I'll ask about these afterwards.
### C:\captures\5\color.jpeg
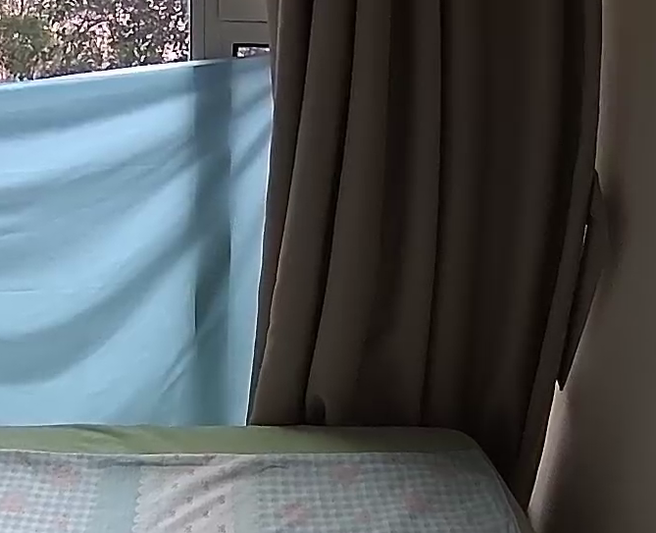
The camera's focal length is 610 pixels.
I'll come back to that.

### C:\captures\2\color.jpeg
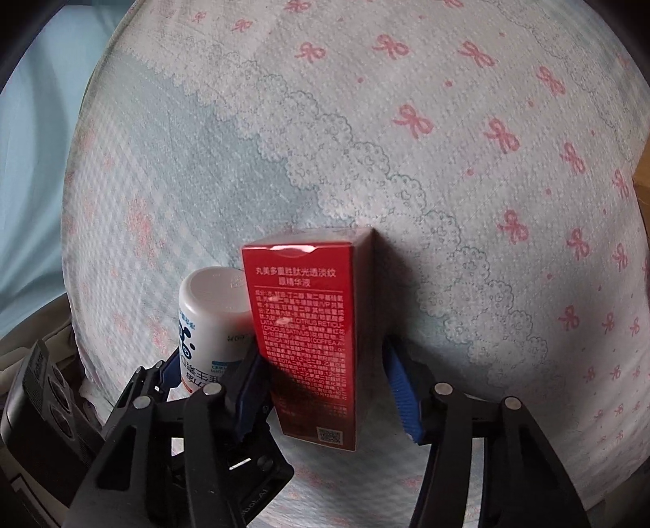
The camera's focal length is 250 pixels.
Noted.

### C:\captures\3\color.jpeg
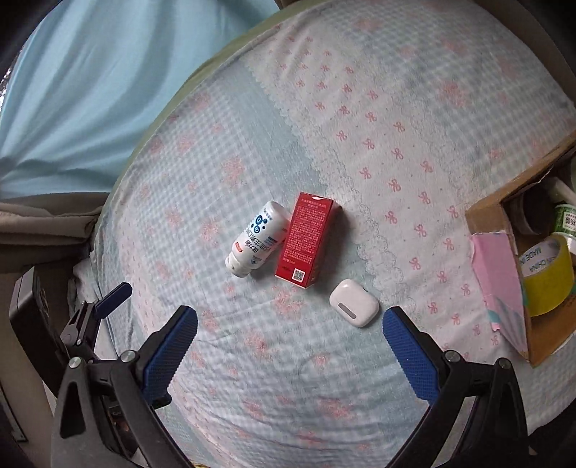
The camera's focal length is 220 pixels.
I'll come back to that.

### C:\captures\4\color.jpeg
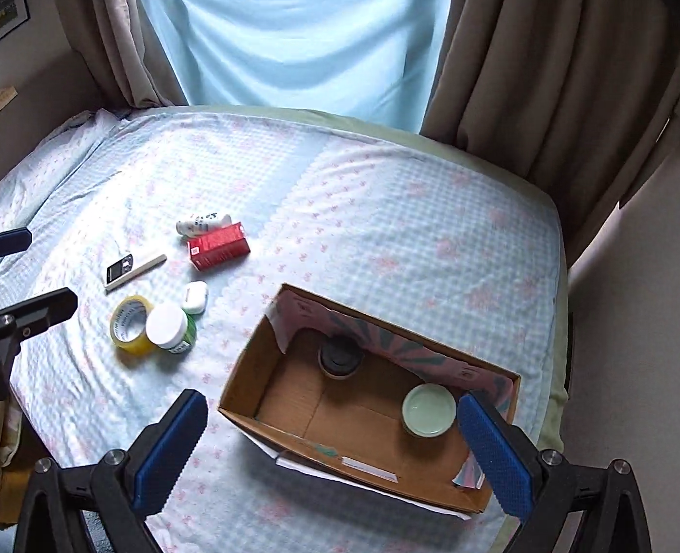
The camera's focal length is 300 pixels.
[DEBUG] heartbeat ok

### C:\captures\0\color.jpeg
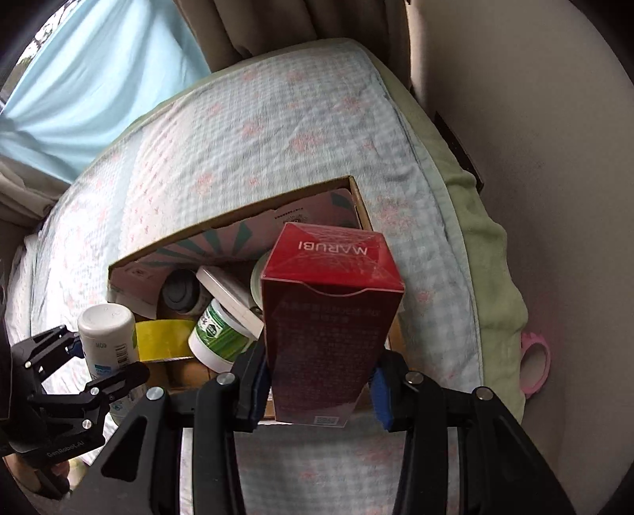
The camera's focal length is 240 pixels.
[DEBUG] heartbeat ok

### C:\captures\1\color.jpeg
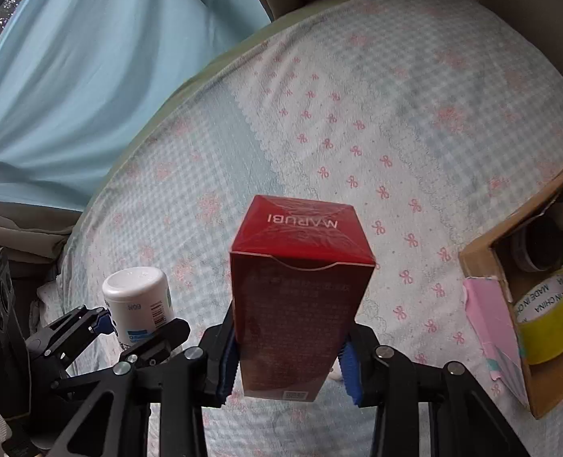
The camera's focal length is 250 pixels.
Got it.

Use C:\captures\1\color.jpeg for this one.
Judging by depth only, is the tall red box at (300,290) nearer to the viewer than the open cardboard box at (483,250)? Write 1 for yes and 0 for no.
1

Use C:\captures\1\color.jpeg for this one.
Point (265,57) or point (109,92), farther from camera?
That's point (109,92).

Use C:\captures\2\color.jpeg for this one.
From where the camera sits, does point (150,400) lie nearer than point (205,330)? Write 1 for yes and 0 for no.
1

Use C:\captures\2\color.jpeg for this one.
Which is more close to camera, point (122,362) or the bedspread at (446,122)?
The bedspread at (446,122), I think.

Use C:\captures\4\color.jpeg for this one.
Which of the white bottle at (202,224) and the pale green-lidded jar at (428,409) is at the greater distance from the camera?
The white bottle is the farther one.

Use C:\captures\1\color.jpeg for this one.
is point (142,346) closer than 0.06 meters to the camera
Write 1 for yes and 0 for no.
0

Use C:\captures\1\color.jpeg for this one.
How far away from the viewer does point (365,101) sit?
About 0.29 meters.

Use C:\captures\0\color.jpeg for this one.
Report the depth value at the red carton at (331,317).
Estimated at 0.07 meters.

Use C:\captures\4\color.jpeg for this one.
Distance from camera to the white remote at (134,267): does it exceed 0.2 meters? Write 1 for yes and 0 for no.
1

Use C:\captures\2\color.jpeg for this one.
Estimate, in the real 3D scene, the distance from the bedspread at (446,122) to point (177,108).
Roughly 0.16 meters in a straight line.

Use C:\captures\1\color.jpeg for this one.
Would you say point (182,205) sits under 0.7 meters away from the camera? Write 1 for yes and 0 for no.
1

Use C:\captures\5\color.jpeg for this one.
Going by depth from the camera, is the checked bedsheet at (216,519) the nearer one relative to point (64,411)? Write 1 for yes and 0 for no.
1

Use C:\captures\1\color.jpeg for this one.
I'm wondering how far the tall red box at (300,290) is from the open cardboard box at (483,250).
About 0.15 meters apart.

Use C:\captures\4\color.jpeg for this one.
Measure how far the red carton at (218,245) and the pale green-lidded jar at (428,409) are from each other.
Just about 0.41 meters.

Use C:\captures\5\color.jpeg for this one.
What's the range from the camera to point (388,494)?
I'd estimate 0.87 meters.

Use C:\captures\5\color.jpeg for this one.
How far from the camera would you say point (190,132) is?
1.10 meters.

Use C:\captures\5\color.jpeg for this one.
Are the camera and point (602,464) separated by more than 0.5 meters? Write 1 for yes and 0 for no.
1

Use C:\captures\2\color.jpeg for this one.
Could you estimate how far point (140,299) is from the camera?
About 0.19 meters from the camera.

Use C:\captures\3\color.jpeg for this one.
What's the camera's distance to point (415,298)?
The depth is 0.23 meters.

